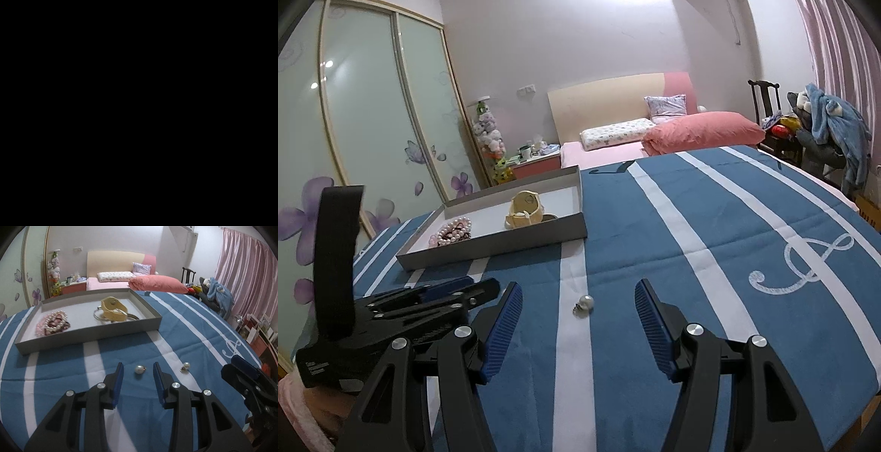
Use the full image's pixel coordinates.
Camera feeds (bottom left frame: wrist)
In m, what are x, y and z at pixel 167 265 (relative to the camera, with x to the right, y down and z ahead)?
(0.730, -1.868, 2.147)

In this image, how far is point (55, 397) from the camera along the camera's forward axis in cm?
9.7

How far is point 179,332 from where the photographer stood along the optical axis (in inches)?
9.72

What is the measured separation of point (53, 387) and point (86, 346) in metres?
0.093

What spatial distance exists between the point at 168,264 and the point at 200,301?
2344mm

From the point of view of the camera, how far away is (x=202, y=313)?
38.7 cm

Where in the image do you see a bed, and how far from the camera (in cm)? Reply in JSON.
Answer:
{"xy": [121, 283], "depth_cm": 150.1}

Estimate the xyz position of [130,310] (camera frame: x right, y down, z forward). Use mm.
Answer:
(-22, -78, 286)

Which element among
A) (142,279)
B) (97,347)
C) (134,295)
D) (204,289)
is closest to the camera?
(97,347)

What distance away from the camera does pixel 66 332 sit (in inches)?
5.71

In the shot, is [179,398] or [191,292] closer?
[179,398]

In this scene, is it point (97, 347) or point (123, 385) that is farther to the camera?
point (97, 347)

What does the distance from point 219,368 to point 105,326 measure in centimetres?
24.7

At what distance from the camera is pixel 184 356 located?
193 mm

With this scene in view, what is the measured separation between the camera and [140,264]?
180.8cm

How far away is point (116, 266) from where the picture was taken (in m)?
1.713

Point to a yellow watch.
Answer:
(113, 311)

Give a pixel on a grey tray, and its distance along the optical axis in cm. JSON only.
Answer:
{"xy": [90, 334], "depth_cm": 17.1}

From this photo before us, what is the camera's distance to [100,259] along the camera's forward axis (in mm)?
1488

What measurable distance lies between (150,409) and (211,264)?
9.823 ft
